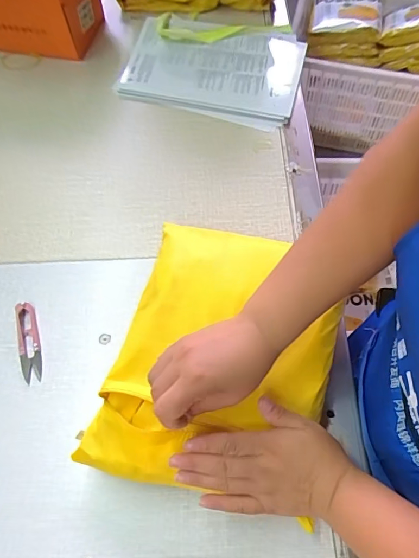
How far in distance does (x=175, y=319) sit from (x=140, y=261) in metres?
0.146

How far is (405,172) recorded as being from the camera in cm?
32.5

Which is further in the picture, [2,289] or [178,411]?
[2,289]

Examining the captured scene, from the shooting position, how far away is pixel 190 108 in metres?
0.707

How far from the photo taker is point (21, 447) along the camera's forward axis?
0.444 meters

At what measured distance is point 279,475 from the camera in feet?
1.114

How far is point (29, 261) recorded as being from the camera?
1.868ft

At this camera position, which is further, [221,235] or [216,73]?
[216,73]

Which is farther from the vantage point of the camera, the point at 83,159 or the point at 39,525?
the point at 83,159

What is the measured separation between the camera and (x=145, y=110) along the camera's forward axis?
71.1 cm

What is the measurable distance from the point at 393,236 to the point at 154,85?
1.730 feet

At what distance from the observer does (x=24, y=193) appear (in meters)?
0.629

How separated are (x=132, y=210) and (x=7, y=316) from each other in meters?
0.217

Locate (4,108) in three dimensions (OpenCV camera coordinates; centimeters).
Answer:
(-32.4, -26.8, 71.1)

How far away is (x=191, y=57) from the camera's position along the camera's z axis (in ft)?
2.532

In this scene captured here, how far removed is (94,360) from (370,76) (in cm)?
165.1

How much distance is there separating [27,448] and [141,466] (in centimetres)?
14.7

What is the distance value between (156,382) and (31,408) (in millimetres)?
199

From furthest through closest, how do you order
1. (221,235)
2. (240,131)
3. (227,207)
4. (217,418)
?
(240,131) > (227,207) > (221,235) > (217,418)

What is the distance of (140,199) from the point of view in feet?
2.022

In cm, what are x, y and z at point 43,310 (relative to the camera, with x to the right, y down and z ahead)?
(-20.6, 4.2, 52.9)

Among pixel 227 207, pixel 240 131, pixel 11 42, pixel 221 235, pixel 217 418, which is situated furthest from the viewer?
pixel 11 42

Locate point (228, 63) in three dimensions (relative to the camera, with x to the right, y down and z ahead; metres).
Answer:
(0.038, -0.384, 0.776)
